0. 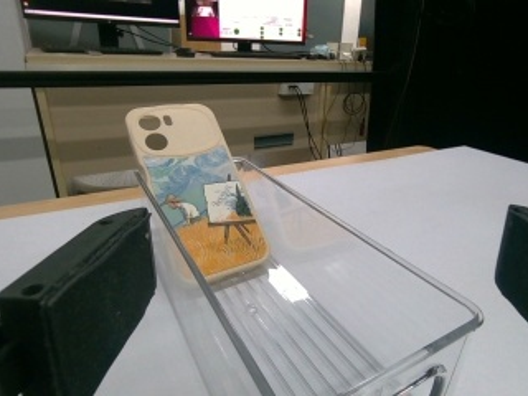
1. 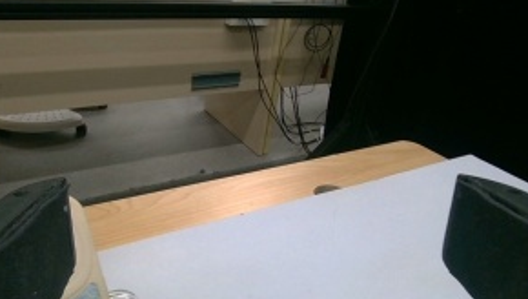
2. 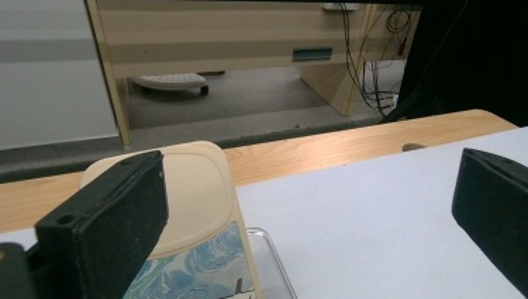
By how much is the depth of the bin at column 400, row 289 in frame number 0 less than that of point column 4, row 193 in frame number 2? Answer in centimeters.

14.7 cm.

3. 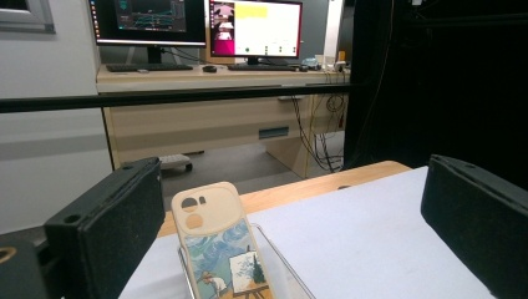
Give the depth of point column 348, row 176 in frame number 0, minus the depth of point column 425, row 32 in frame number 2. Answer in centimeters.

-74.1 cm.

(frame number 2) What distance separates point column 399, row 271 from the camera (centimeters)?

25.8 cm.

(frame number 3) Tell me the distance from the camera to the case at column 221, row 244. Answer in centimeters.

30.0 cm.

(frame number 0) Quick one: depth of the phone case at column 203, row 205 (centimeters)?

29.6 cm.

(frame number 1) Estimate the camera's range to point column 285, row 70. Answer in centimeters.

171.9 cm.

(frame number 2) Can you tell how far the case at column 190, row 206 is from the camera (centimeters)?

17.6 cm.

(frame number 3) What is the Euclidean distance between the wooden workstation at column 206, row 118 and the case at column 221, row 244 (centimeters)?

125.5 cm.

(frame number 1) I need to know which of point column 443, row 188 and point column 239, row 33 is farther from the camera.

Point column 239, row 33.

